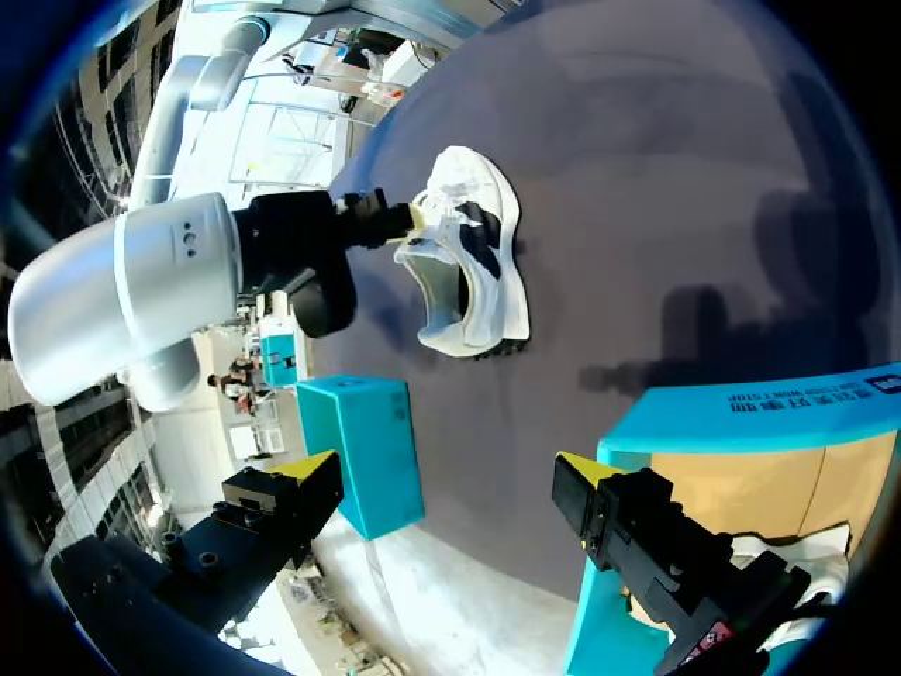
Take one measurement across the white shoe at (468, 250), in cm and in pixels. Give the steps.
Real size ~ 14.0 cm
Endpoints: (394, 257), (512, 247)
Size in pixels = sqrt((512 - 394)**2 + (257 - 247)**2) = 118 px
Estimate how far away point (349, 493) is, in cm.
65.7
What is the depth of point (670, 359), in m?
0.220
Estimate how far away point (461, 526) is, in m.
0.467
